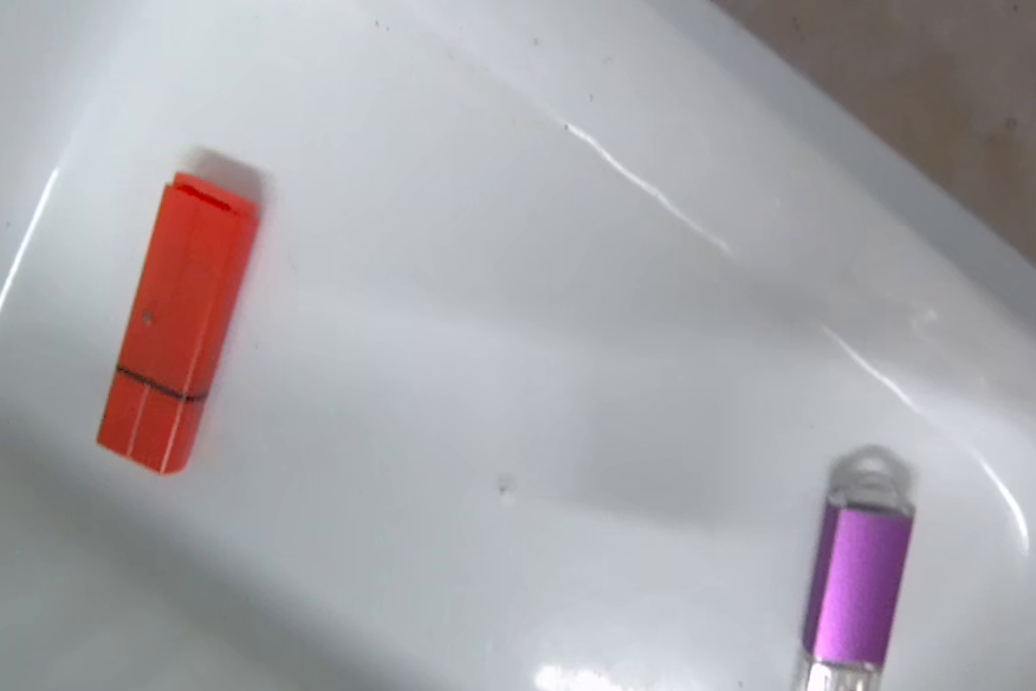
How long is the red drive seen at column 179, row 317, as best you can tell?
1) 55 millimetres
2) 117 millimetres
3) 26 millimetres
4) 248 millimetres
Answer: 1)
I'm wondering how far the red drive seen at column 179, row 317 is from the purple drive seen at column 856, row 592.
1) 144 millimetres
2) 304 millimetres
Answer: 1)
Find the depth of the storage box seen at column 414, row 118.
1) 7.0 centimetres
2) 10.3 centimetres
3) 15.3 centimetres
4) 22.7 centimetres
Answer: 3)
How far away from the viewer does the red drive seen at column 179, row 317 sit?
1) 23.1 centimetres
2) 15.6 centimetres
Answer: 2)
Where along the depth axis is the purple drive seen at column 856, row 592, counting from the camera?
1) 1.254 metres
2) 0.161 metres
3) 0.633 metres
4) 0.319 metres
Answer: 2)
